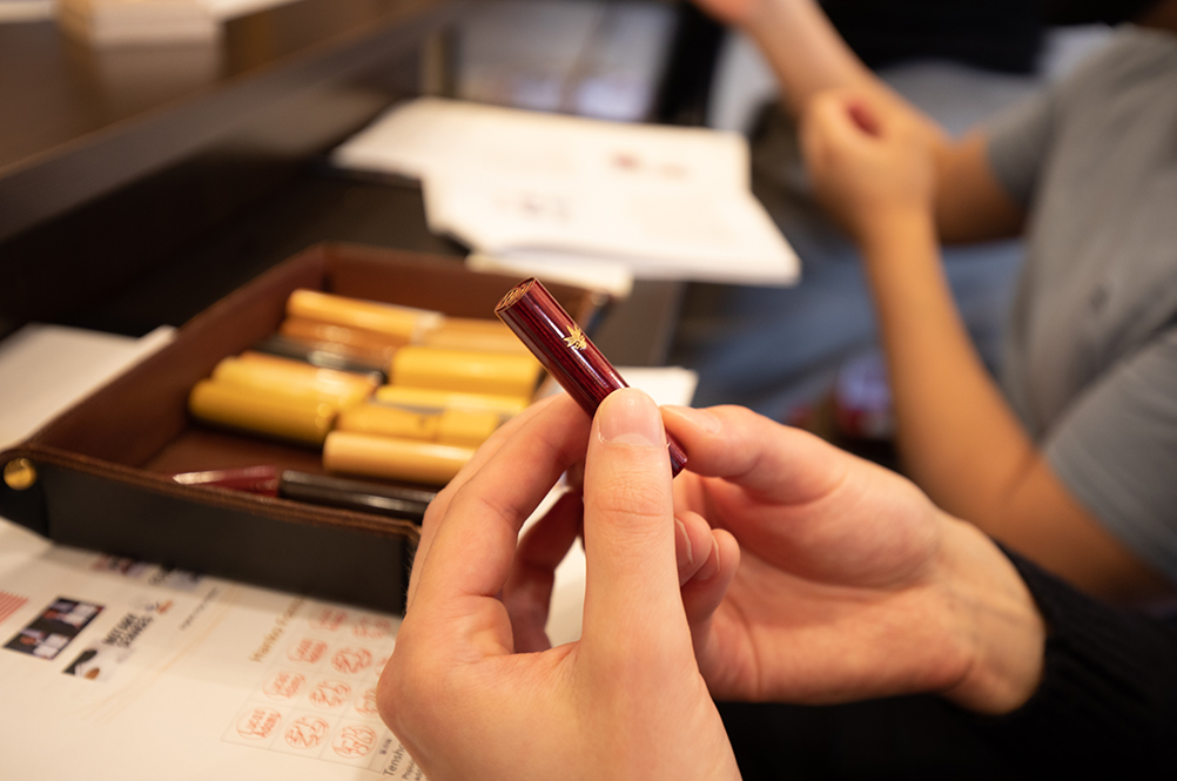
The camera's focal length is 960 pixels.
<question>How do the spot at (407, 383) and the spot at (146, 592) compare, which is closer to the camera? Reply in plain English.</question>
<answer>The closer one is the spot at (146, 592).</answer>
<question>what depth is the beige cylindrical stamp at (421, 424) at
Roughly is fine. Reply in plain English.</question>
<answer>Around 34 cm.</answer>
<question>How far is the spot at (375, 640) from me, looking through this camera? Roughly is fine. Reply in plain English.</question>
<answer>Around 28 cm.</answer>
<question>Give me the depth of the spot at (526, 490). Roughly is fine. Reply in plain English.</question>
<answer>That's 26 cm.</answer>
